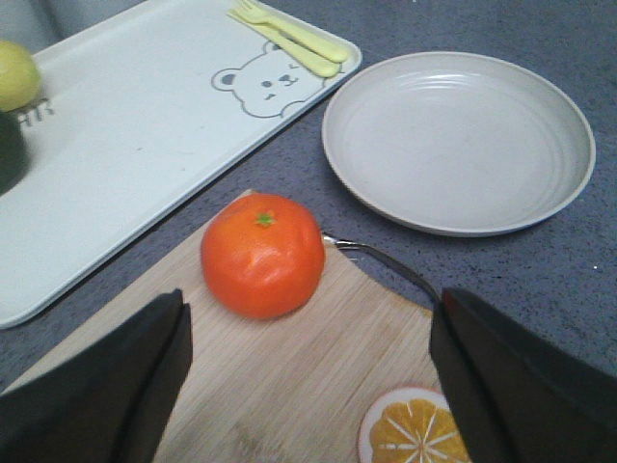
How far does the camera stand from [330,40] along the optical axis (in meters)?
0.464

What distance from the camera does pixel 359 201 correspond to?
35.4 cm

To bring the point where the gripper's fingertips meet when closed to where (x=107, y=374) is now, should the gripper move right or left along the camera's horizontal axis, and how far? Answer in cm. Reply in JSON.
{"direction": "left", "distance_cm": 3.2}

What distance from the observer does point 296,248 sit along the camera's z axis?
0.253m

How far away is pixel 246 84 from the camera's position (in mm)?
438

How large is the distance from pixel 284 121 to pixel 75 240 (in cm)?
18.0

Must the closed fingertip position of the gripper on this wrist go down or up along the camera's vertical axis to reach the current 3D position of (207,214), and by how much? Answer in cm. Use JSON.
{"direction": "up", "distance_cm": 3.1}

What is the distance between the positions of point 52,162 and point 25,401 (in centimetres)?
35.7

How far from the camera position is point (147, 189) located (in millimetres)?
360

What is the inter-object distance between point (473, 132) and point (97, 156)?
306 millimetres

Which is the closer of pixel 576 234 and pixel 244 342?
pixel 244 342

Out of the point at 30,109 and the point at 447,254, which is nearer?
the point at 447,254

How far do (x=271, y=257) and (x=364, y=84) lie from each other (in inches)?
8.58

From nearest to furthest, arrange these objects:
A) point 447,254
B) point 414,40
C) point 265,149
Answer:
point 447,254
point 265,149
point 414,40

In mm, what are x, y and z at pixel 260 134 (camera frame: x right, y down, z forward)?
(-39, -61, 378)

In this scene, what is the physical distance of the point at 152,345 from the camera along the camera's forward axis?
95 millimetres

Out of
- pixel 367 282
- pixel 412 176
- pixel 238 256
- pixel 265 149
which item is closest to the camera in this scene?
pixel 238 256

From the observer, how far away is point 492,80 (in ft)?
1.343

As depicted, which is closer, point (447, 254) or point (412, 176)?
point (447, 254)

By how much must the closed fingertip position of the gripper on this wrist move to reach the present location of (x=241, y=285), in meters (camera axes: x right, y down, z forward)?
(-0.035, 0.006, 0.132)

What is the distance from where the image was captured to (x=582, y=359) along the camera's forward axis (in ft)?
0.903

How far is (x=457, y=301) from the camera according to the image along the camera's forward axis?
10.3cm

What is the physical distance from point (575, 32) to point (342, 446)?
464mm

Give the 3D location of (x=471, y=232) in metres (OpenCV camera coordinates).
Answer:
(0.102, 0.013, 0.299)

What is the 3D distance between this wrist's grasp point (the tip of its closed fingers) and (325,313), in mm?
167

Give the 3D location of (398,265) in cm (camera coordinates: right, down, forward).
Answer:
(5.8, 3.5, 31.1)

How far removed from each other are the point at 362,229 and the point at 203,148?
0.148m
